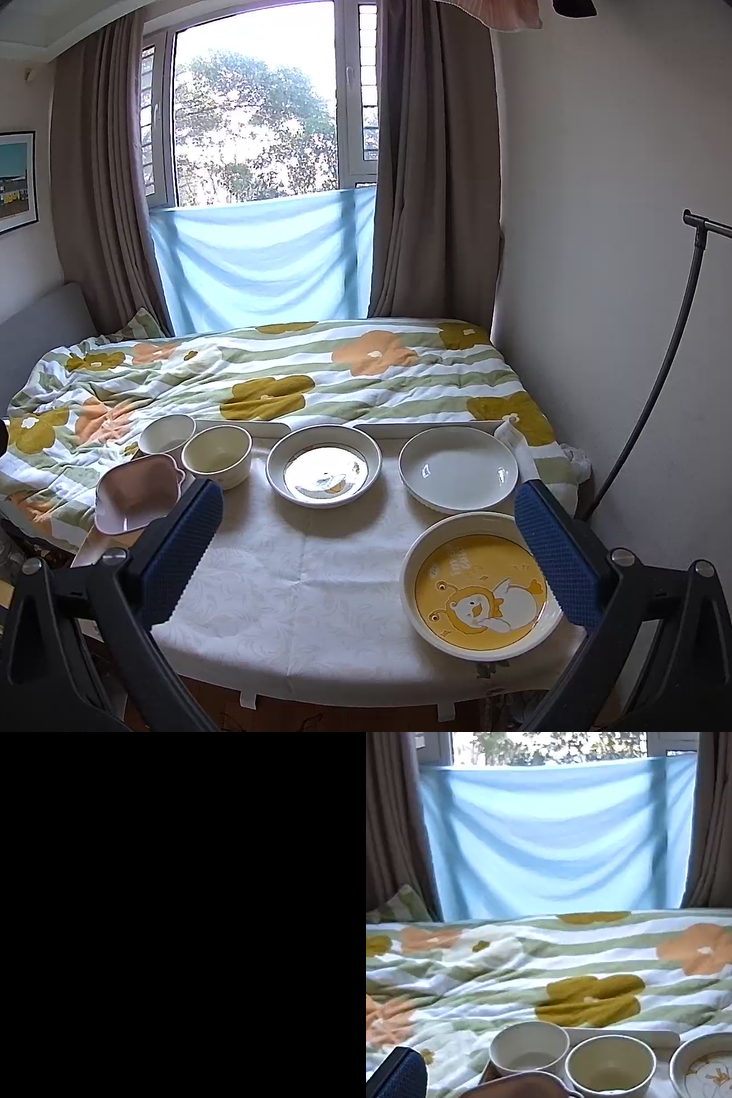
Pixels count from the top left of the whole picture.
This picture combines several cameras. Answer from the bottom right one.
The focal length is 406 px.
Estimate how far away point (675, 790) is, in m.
1.566
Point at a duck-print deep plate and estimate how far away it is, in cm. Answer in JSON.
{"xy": [725, 1076], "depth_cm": 52.6}
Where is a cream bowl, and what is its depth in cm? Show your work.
Pixel: (611, 1072)
Endpoints: (564, 1072), (655, 1072)
Span in pixels = 655 - 564 = 91 px
Physical span ≈ 11.5 cm
Depth = focal length × physical span / span in pixels = 406 × 11.5 / 91 = 51.3 cm
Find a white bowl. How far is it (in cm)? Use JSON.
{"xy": [529, 1049], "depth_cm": 56.7}
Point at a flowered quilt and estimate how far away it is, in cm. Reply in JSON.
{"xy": [534, 975], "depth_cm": 115.1}
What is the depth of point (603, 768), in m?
1.536
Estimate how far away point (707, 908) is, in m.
1.481
